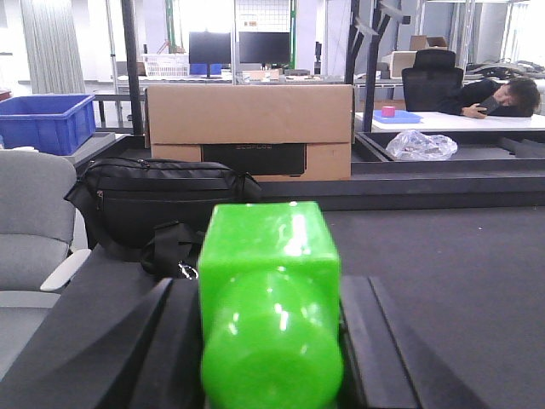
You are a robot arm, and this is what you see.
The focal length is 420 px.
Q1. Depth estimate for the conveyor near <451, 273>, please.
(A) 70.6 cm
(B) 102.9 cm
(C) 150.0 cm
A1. (A)

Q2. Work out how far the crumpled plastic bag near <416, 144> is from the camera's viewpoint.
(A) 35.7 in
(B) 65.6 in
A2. (B)

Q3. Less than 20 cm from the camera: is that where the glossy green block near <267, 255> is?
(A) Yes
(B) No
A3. (A)

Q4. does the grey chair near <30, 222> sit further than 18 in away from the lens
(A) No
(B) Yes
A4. (B)

